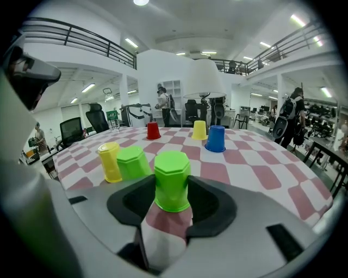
Query: Find the distance between pixel x=116, y=70 and the camera. Use a full sentence.
Result: The photo places pixel x=116, y=70 at a depth of 2.08 m.
Query: depth of the green cup @ x=172, y=180
Use a full sentence.
Result: The distance from the camera to the green cup @ x=172, y=180 is 0.08 m.
Query: So how far away from us is pixel x=164, y=125 in this picture? Use a full sentence.
Result: In camera coordinates, pixel x=164, y=125 has a depth of 3.15 m.
Query: From the camera's point of view, is pixel x=137, y=70 or pixel x=122, y=106 farther away? Use a full sentence.
Result: Between pixel x=122, y=106 and pixel x=137, y=70, the object deeper in the scene is pixel x=137, y=70.
Query: How far back from the lens is pixel x=175, y=82? Use a full sentence.
Result: The depth of pixel x=175, y=82 is 2.83 m.
Query: how far away is pixel x=173, y=211 from the camera in this shot
Use a full sentence.
Result: Along the camera's viewing axis, pixel x=173, y=211 is 0.08 m out.
Query: Depth estimate for pixel x=160, y=120, please. Use a full sentence.
Result: The camera sees pixel x=160, y=120 at a depth of 3.14 m.
